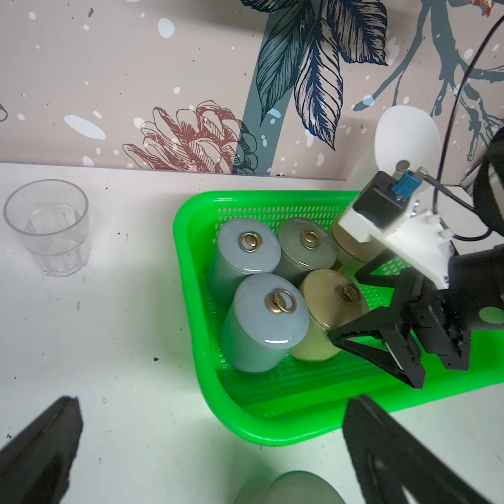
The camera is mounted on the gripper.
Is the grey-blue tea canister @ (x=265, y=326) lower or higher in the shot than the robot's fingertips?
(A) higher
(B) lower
(A) higher
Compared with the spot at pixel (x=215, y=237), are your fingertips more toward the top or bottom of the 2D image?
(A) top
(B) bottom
(B) bottom
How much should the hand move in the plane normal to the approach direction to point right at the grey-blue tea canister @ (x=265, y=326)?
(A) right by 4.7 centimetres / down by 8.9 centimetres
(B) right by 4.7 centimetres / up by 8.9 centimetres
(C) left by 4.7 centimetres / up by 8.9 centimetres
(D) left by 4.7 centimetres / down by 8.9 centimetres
(A) right by 4.7 centimetres / down by 8.9 centimetres
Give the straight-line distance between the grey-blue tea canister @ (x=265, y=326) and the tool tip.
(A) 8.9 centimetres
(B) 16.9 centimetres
(B) 16.9 centimetres
